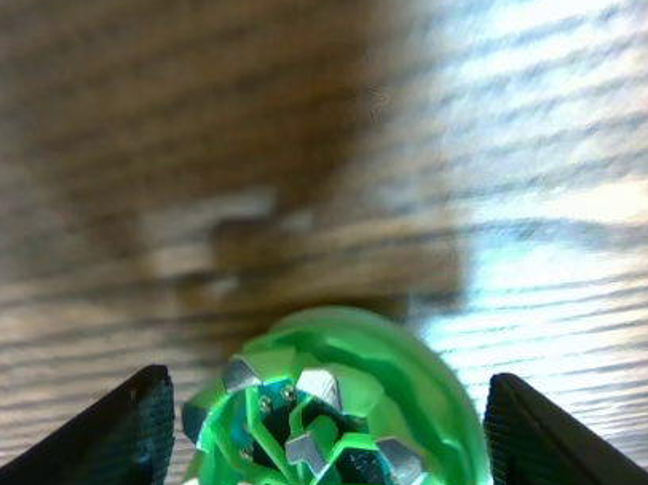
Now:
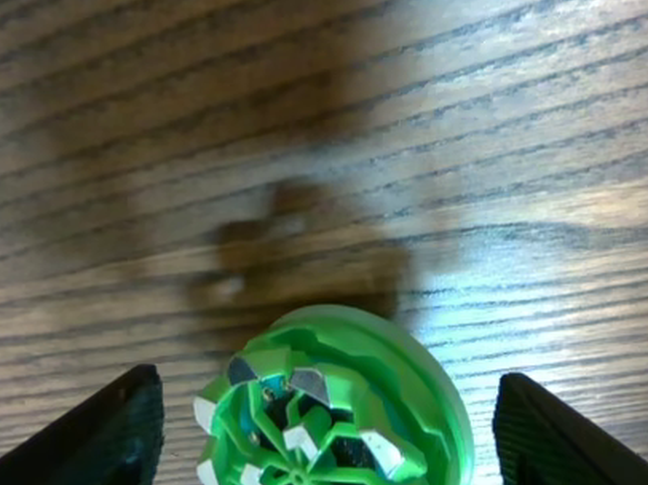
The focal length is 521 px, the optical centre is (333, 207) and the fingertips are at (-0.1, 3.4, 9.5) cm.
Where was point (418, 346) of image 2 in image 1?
[429, 353]
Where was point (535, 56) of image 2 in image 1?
[553, 39]
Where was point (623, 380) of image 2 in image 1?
[642, 389]
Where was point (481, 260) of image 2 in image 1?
[492, 261]
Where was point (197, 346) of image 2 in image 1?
[183, 354]
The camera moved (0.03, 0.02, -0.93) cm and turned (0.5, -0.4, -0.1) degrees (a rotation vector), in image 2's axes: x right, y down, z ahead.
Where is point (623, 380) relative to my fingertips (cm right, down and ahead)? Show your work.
Same point in image 1: (642, 389)
Lens distortion: small
With the camera's turn undone = (642, 389) rotated by (-0.5, 0.4, 0.1) degrees = (648, 395)
Disparity in x = 648 - 623 = 25 px
Pixels from centre = 648 - 333 = 315 px
Depth = (focal length * move right - pixels from centre * move ahead) / disparity = (521 * 0.03 - 315 * (-0.93)) / 25 = (15.63 - (-292.95)) / 25 = 308.58 / 25 = 12.3 cm
Right of the camera = (x - centre x) * depth / focal length = (623 - 333) * 12.3 / 521 = 6.8 cm
Down from the camera = (y - centre y) * depth / focal length = (380 - 207) * 12.3 / 521 = 4.1 cm
From the fingertips = (right, down, depth) - fingertips = (6.8, 4.1, 12.3) - (-0.1, 3.4, 9.5) = (6.9, 0.7, 2.8) cm
Would the fingertips close on that exact spot? no
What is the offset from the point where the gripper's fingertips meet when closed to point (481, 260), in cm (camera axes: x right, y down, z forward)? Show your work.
Same point in image 1: (492, 261)
Lens distortion: small
With the camera's turn undone = (492, 261) rotated by (-0.5, 0.4, 0.1) degrees = (496, 266)
Disparity in x = 496 - 481 = 15 px
Pixels from centre = 496 - 333 = 163 px
Depth = (focal length * move right - pixels from centre * move ahead) / disparity = (521 * 0.03 - 163 * (-0.93)) / 15 = (15.63 - (-151.59)) / 15 = 167.22 / 15 = 11.1 cm
Right of the camera = (x - centre x) * depth / focal length = (481 - 333) * 11.1 / 521 = 3.2 cm
Down from the camera = (y - centre y) * depth / focal length = (260 - 207) * 11.1 / 521 = 1.1 cm
From the fingertips = (right, down, depth) - fingertips = (3.2, 1.1, 11.1) - (-0.1, 3.4, 9.5) = (3.3, -2.3, 1.6) cm
Would the fingertips close on that exact spot? no
